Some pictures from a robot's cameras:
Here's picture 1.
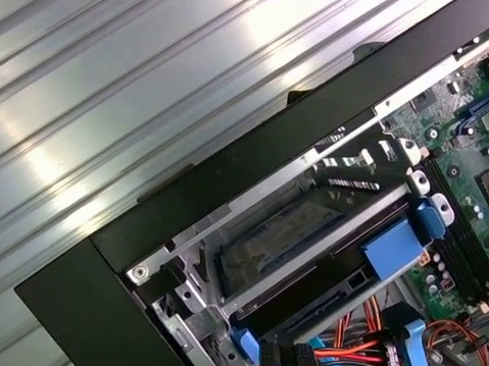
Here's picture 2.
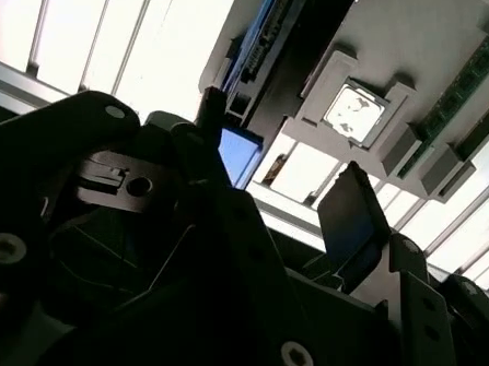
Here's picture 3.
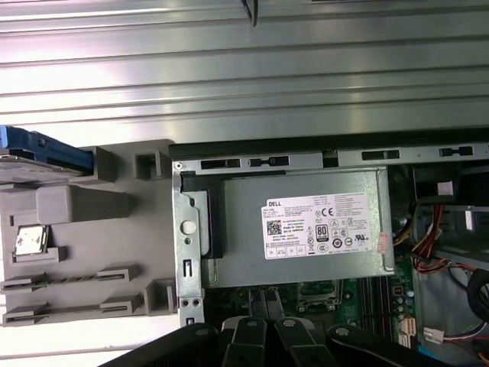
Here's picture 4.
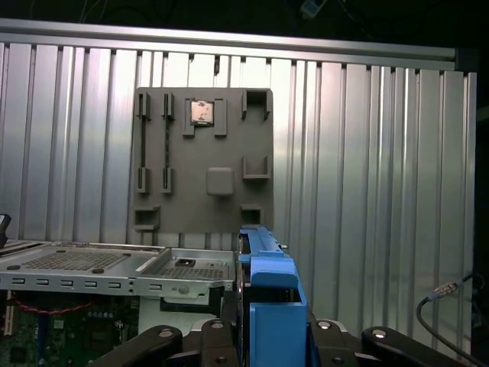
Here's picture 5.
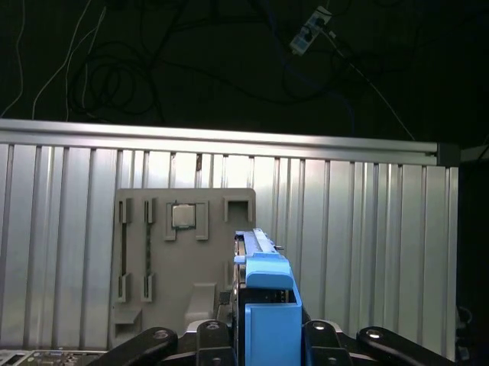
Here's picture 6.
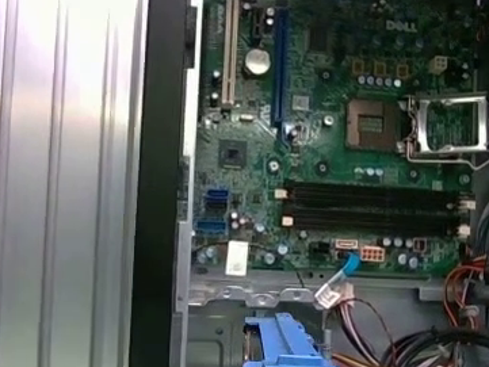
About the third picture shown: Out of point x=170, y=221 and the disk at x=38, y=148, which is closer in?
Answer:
the disk at x=38, y=148
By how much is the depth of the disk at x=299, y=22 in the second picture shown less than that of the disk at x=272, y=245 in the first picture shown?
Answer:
12.0 centimeters
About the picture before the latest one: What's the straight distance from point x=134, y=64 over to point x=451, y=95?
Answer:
137.5 centimeters
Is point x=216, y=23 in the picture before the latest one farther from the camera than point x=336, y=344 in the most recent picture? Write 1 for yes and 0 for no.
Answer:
1
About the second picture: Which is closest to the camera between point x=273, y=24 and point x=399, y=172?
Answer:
point x=273, y=24
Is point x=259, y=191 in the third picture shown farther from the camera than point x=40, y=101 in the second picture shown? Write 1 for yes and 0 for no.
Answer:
0
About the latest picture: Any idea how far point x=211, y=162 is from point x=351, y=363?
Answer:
18.4 centimeters
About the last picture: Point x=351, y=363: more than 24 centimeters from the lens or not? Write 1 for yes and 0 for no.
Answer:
1
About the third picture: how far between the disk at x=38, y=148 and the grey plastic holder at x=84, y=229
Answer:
14.9 centimeters
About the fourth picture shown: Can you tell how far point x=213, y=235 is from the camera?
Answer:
45.2 centimeters
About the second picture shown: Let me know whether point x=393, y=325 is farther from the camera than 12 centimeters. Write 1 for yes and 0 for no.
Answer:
0
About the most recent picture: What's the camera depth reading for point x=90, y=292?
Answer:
41.8 centimeters
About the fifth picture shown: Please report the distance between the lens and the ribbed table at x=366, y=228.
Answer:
46.9 centimeters
